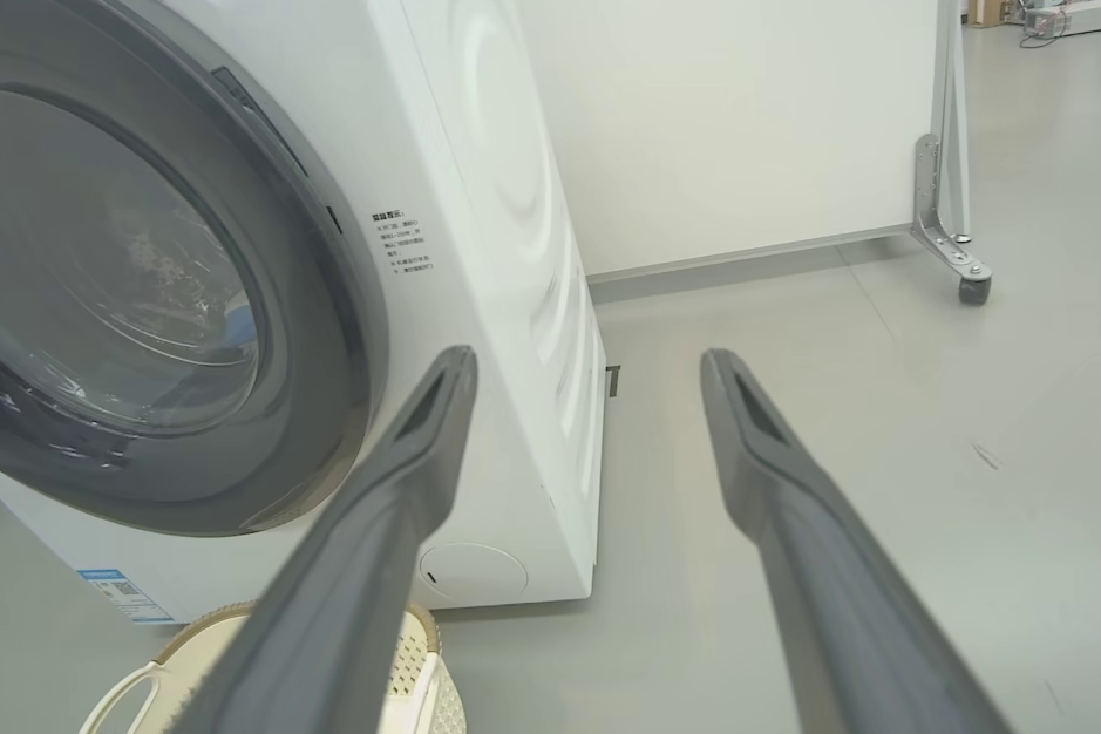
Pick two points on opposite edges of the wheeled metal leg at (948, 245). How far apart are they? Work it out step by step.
Real size ≈ 24.9 cm
Endpoints: (915, 163), (972, 304)
Size in the image = sqrt((972 - 915)^2 + (304 - 163)^2) = 152 px
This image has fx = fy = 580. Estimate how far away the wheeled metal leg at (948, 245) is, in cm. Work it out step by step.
Depth = focal length * real size / size in the image = 580 * 24.9 / 152 = 95.0 cm
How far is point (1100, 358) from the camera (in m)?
0.745
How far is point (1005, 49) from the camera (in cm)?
214.9
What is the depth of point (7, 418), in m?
0.483
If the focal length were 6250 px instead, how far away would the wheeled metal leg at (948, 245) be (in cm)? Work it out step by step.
Depth = focal length * real size / size in the image = 6250 * 24.9 / 152 = 1023.8 cm
